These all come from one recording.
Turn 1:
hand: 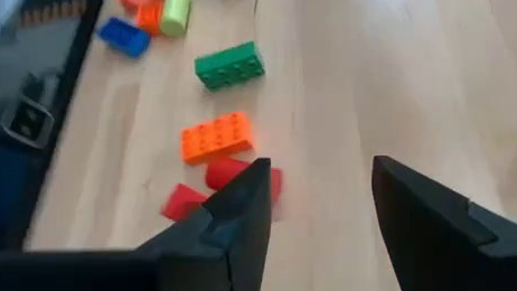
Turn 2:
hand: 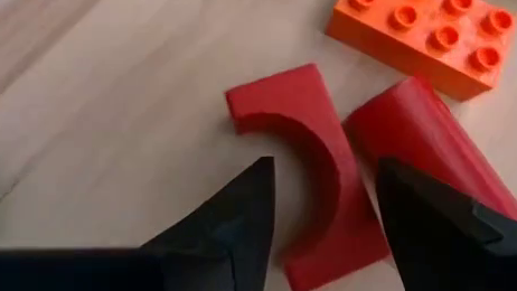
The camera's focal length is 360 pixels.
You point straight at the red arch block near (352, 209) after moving 0.3 inches right and 0.2 inches down.
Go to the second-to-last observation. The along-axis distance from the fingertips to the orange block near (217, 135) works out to 8.1 inches.
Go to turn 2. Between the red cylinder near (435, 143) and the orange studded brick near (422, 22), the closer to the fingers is the red cylinder.
